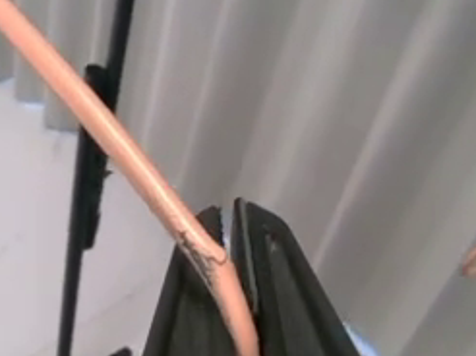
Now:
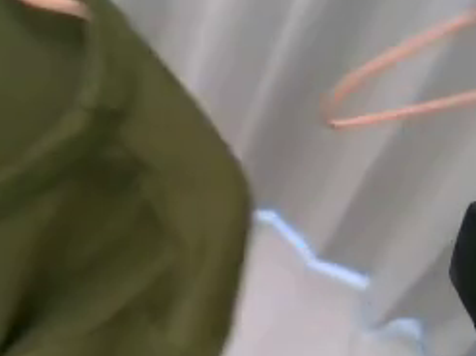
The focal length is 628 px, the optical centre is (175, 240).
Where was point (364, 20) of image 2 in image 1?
[437, 150]
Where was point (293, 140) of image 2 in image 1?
[367, 256]
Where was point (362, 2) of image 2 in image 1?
[435, 135]
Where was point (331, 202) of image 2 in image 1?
[404, 316]
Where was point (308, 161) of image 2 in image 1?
[381, 277]
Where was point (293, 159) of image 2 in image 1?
[366, 274]
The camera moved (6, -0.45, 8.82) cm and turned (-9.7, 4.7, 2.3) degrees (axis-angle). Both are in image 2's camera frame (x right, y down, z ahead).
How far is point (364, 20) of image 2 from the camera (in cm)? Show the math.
Same point in image 1: (437, 150)
Lens distortion: small
Corrected for the turn = (437, 150) rotated by (9.7, -4.7, -2.3) degrees = (382, 33)
Disparity in x = 382 − 364 = 18 px
Pixels from centre = 382 − 175 = 207 px
Depth = (focal length × move right − pixels from centre × move ahead) ÷ disparity = (628 × 6 − 207 × 8.82) ÷ 18 = (3768 − 1825.74) ÷ 18 = 1942.26 ÷ 18 = 107.9 cm
